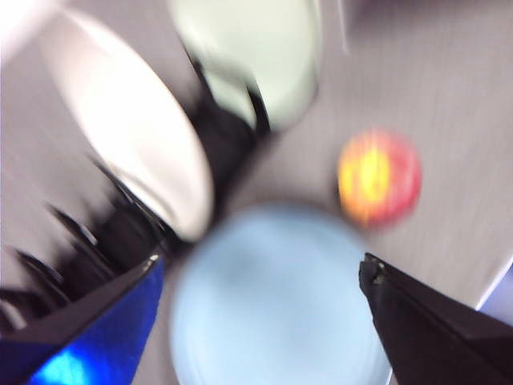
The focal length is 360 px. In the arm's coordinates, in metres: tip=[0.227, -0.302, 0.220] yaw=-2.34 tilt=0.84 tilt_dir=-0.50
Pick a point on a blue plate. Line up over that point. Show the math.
Blue plate: at (272, 314)
Spot straight below the gripper: (333, 324)
Error right in the image ~ -0.053 m
Error up in the image ~ 0.010 m
Image right, in the arm's axes = (cos(yaw), sin(yaw)) = (cos(-2.34), sin(-2.34)) = (-0.696, -0.718)
Image up, in the arm's axes = (-sin(yaw), cos(yaw)) = (0.718, -0.696)
Move = error right * image right + error up * image up = -0.053 * (-0.696, -0.718) + 0.010 * (0.718, -0.696) = (0.044, 0.031) m
Target = tip + move = (0.227, -0.302) + (0.044, 0.031) = (0.271, -0.271) m
Distance to move = sqrt(0.044**2 + 0.031**2) = 0.054 m
Already lined up (within 0.02 m)? 0.054 >= 0.02, so no
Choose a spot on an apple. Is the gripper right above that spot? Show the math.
Apple: at (378, 177)
Spot straight below the gripper: (333, 324)
Error right in the image ~ 0.052 m
Error up in the image ~ 0.096 m
Image right, in the arm's axes = (cos(yaw), sin(yaw)) = (cos(-2.34), sin(-2.34)) = (-0.696, -0.718)
Image up, in the arm's axes = (-sin(yaw), cos(yaw)) = (0.718, -0.696)
Move = error right * image right + error up * image up = 0.052 * (-0.696, -0.718) + 0.096 * (0.718, -0.696) = (0.033, -0.104) m
Target = tip + move = (0.227, -0.302) + (0.033, -0.104) = (0.260, -0.406) m
Distance to move = sqrt(0.033**2 + (-0.104)**2) = 0.109 m
Lined up (within 0.02 m)? 0.109 >= 0.02, so no
